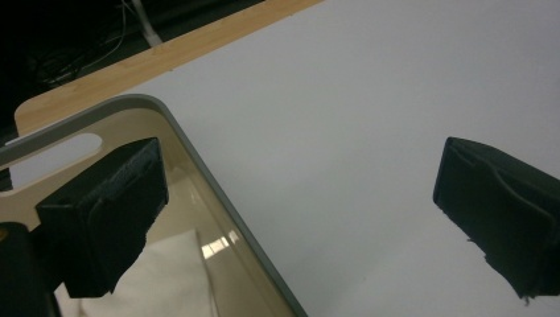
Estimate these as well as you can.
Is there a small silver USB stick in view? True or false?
False
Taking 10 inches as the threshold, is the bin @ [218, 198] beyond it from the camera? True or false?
False
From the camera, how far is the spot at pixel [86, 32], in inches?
61.3
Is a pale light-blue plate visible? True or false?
False
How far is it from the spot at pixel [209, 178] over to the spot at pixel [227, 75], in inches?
8.9
